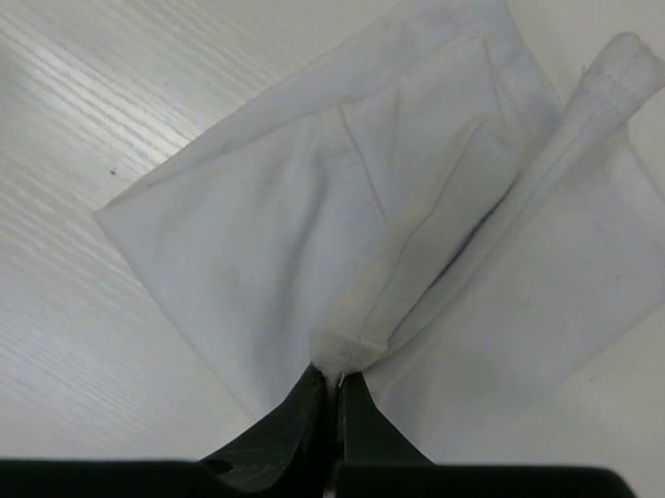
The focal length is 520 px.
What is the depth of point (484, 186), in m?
0.21
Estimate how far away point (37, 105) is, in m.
0.20
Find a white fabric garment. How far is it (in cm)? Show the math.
Location: (313, 230)
Endpoints: (224, 382), (656, 58)
Size in pixels = sqrt((656 - 224)**2 + (382 - 58)**2) = 540 px
Actual size ~ 23.5 cm
Distance from the camera = focal length * actual size / size in pixels = 520 * 23.5 / 540 = 22.6 cm
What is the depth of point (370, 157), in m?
0.21
